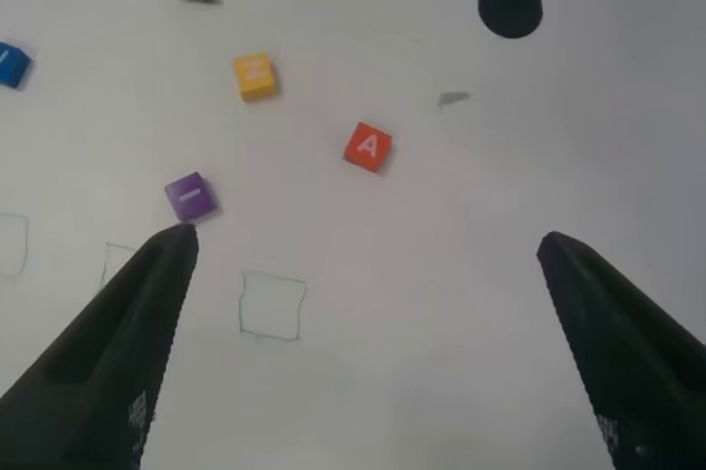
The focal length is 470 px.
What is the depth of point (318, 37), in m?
0.400
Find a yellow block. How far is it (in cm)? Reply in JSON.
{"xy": [251, 65], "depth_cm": 37.7}
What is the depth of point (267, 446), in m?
0.357
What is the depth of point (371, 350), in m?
0.370
